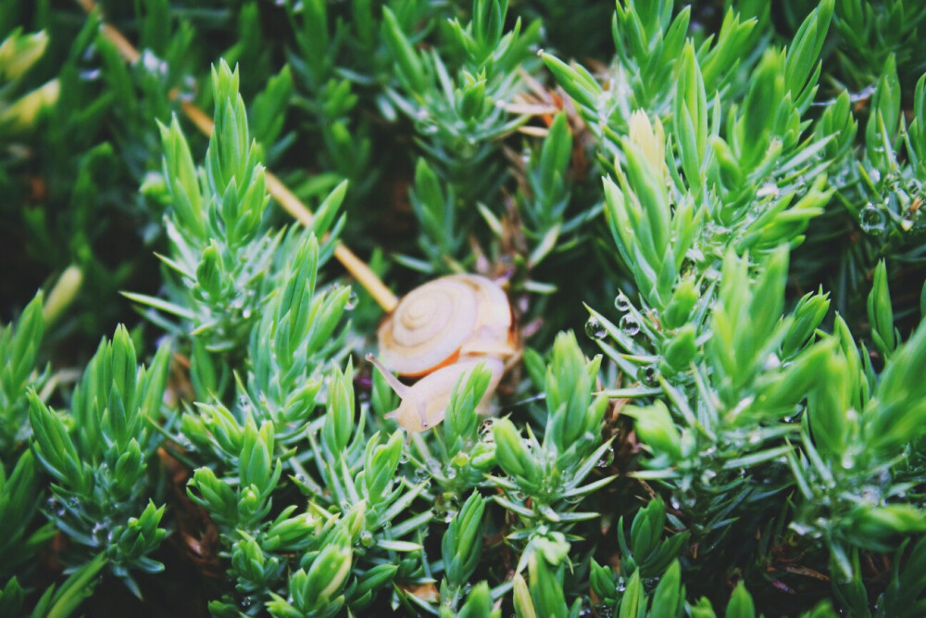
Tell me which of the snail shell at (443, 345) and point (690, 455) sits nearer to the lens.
point (690, 455)
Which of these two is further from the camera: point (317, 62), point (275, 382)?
point (317, 62)
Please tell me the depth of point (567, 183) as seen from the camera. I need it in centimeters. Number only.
12.1
